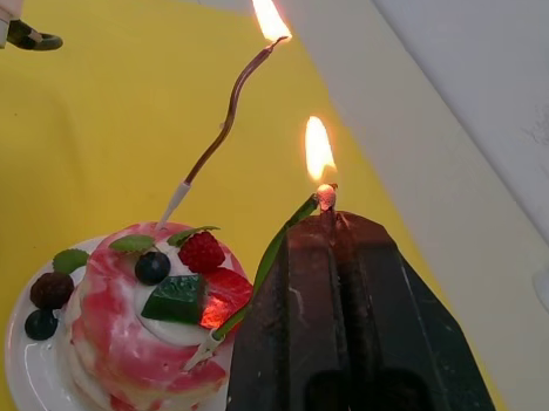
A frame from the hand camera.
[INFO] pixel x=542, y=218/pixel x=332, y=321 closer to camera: Pixel x=332, y=321
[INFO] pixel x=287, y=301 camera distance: 3 inches
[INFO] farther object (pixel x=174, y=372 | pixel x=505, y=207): Pixel x=505, y=207
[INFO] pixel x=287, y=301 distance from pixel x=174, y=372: 5 inches
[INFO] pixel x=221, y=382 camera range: 8 inches
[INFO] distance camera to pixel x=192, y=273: 8 inches
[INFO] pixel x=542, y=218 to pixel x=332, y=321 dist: 25 inches
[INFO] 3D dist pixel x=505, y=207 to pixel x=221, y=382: 20 inches
